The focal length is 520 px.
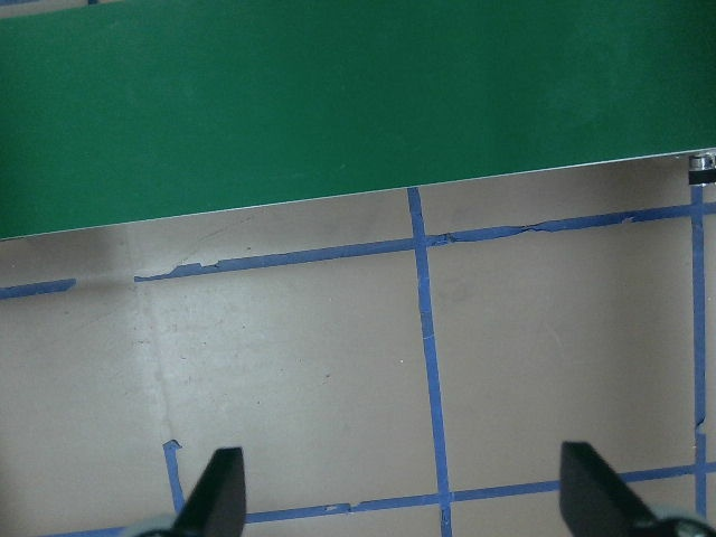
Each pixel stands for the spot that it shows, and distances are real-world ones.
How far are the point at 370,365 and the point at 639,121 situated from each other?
0.944 feet

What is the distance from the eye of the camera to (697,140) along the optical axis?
14.39 inches

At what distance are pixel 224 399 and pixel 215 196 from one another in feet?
0.655

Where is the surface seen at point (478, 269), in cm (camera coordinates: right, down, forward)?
(10.1, 0.1, 45.4)

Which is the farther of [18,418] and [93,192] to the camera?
[18,418]

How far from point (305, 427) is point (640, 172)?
1.215 feet

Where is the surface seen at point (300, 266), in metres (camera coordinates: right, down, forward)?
(-0.055, -0.001, 0.454)

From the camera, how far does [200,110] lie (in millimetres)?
369

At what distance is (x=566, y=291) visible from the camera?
0.456 m

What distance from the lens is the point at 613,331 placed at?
46.2cm

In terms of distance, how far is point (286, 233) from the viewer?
449 millimetres

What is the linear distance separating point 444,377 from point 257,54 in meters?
0.309

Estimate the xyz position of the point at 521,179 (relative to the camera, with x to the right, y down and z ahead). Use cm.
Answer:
(13.6, -7.5, 44.1)

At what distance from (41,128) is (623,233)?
1.542ft

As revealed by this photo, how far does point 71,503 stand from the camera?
0.491 metres

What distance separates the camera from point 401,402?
0.473m

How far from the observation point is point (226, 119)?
369 mm

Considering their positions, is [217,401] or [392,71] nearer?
[392,71]

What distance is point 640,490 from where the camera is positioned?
19.18 inches

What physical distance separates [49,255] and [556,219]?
443 mm

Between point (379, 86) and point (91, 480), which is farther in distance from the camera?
point (91, 480)
